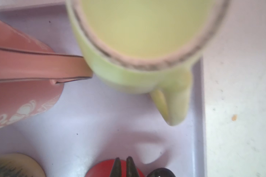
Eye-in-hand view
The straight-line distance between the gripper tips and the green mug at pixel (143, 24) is 9.0 centimeters.
